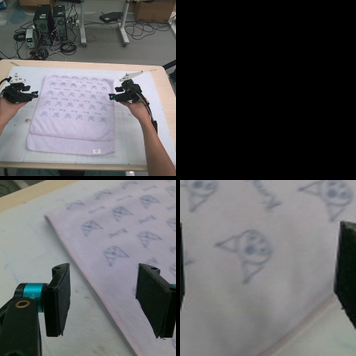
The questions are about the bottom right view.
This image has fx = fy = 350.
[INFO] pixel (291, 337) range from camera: 17.5 cm
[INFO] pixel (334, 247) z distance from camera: 19.6 cm
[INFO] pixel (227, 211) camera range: 19.9 cm
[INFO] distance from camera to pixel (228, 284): 18.2 cm
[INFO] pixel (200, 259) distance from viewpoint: 18.7 cm
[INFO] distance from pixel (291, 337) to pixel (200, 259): 6.2 cm
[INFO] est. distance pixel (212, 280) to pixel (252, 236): 3.3 cm
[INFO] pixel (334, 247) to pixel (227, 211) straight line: 6.3 cm
